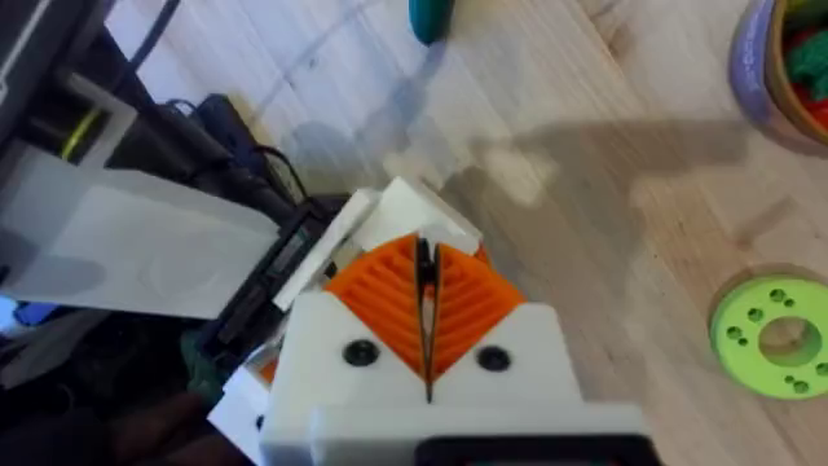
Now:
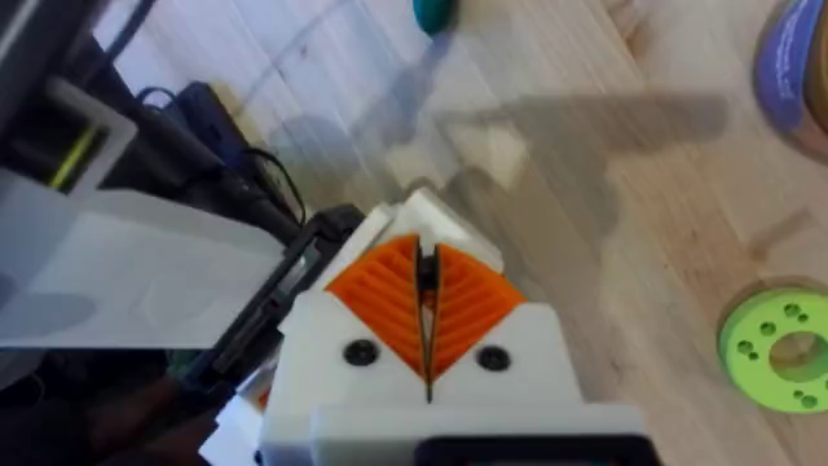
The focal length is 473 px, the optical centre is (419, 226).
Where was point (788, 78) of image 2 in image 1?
[753, 70]
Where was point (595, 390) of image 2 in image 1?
[594, 386]
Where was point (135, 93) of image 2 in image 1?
[157, 102]
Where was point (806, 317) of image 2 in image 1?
[793, 302]
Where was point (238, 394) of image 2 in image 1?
[243, 365]
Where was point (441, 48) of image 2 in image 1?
[437, 57]
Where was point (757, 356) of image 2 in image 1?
[746, 342]
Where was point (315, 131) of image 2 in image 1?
[322, 136]
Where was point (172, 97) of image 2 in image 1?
[193, 108]
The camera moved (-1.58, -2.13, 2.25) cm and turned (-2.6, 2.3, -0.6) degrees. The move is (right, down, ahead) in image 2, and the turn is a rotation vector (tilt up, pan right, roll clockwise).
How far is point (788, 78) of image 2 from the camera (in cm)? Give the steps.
Same point in image 1: (753, 70)
Lens distortion: small
Without the rotation = (753, 70) rotated by (2.6, -2.3, 0.6) degrees = (732, 54)
Disparity in x = 732 - 788 = -56 px
Pixels from centre = 732 - 419 = 313 px
Depth = (focal length · move right - pixels from centre · move ahead) / disparity = (473 · (-1.58) - 313 · 2.25) / (-56) = (-747.34 - 704.25) / (-56) = -1451.59 / (-56) = 25.9 cm
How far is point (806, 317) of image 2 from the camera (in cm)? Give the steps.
Same point in image 1: (793, 302)
Lens distortion: small
Without the rotation = (793, 302) rotated by (2.6, -2.3, 0.6) degrees = (760, 282)
Disparity in x = 760 - 806 = -46 px
Pixels from centre = 760 - 419 = 341 px
Depth = (focal length · move right - pixels from centre · move ahead) / disparity = (473 · (-1.58) - 341 · 2.25) / (-46) = (-747.34 - 767.25) / (-46) = -1514.59 / (-46) = 32.9 cm
